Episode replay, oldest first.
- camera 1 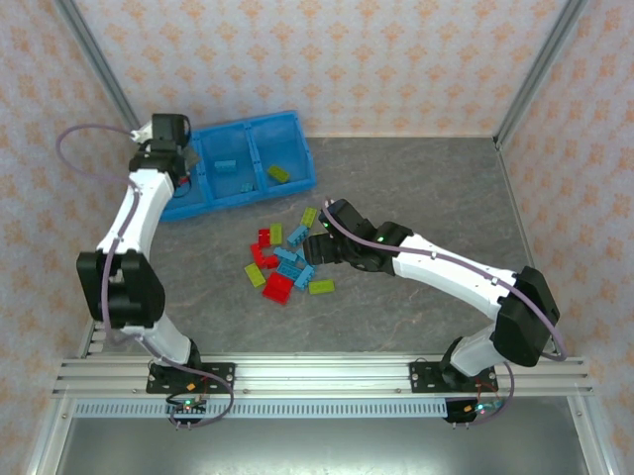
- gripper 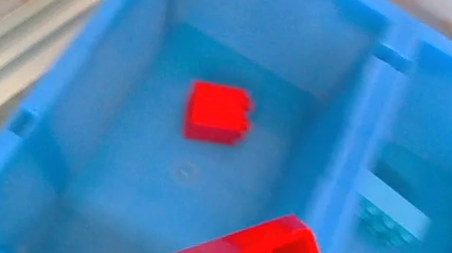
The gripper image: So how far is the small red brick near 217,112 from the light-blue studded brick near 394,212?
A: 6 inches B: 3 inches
A
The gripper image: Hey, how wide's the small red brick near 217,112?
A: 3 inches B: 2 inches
B
